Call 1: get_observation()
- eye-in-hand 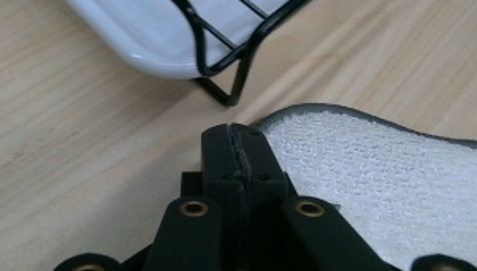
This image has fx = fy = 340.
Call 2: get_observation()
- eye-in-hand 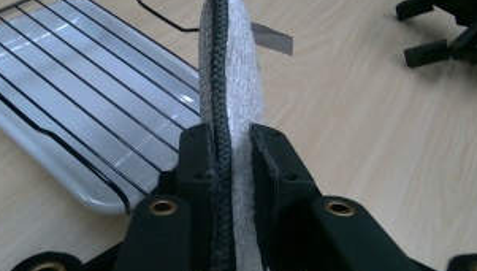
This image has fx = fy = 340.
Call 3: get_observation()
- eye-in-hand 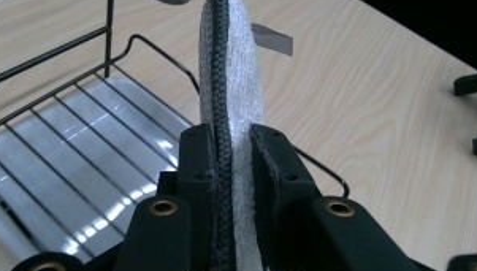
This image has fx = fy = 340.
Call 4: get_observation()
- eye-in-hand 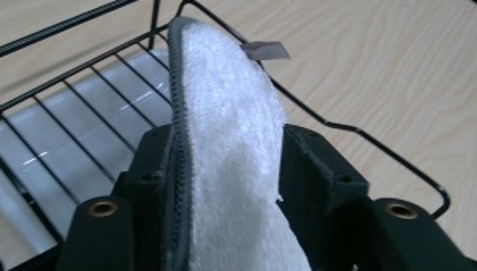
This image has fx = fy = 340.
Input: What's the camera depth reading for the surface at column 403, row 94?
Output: 12.4 inches
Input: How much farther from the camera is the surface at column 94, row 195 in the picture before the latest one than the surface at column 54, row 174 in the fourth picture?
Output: 2.0 inches
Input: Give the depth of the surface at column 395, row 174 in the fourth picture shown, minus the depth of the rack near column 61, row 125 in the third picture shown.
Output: 1.5 inches
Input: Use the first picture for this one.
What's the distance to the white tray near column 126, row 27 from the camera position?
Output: 4.1 inches
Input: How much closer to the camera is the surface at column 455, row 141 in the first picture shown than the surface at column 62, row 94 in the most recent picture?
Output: 1.2 inches
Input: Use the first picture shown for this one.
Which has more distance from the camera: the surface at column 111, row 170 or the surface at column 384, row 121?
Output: the surface at column 384, row 121
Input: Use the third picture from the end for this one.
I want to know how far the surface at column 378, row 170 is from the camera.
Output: 12.3 inches
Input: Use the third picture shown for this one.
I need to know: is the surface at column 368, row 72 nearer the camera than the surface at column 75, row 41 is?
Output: no
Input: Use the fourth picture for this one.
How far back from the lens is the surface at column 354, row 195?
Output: 2.9 inches
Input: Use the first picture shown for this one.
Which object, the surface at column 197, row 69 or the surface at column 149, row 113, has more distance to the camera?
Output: the surface at column 149, row 113
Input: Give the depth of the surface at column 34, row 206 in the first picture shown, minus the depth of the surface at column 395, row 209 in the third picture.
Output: -7.8 inches
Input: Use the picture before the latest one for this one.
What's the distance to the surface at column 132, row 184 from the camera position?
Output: 8.7 inches
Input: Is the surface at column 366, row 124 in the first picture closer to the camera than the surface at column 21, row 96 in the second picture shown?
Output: yes
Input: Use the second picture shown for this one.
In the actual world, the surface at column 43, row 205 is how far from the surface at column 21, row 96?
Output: 3.4 inches
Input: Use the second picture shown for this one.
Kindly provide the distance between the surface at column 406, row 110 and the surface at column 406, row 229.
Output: 5.5 inches
